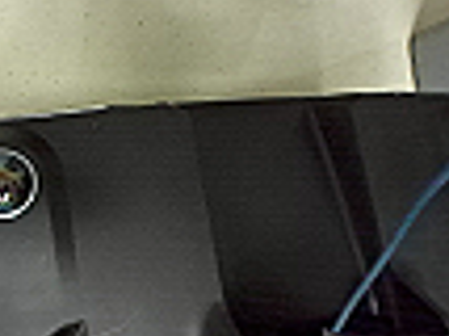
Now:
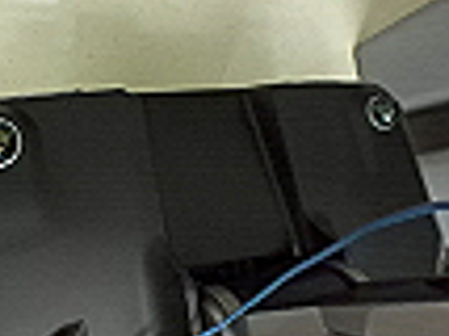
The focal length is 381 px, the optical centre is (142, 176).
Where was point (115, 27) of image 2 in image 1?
[140, 8]
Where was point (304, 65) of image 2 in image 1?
[353, 56]
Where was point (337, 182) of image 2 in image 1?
[427, 220]
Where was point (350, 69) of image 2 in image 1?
[404, 62]
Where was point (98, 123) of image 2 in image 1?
[136, 149]
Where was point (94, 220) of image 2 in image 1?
[130, 281]
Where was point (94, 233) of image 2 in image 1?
[130, 298]
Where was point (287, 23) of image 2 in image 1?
[336, 6]
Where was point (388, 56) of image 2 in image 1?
out of view
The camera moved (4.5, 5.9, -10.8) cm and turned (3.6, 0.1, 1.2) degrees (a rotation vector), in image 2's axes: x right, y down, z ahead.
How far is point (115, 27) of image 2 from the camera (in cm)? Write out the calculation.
In image 1: (140, 8)
Lens distortion: small
Without the rotation = (140, 8) rotated by (-3.6, -0.1, -1.2) degrees = (136, 36)
Disparity in x = 136 - 115 = 21 px
Pixels from centre = 136 - 142 = -6 px
Depth = (focal length · move right - pixels from centre · move ahead) / disparity = (381 · 4.5 - (-6) · (-10.8)) / 21 = (1714.5 - 64.8) / 21 = 1649.7 / 21 = 78.6 cm
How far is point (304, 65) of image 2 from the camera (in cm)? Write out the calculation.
In image 1: (353, 56)
Lens distortion: small
Without the rotation = (353, 56) rotated by (-3.6, -0.1, -1.2) degrees = (346, 78)
Disparity in x = 346 - 304 = 42 px
Pixels from centre = 346 - 142 = 204 px
Depth = (focal length · move right - pixels from centre · move ahead) / disparity = (381 · 4.5 - 204 · (-10.8)) / 42 = (1714.5 - (-2203.2)) / 42 = 3917.7 / 42 = 93.3 cm
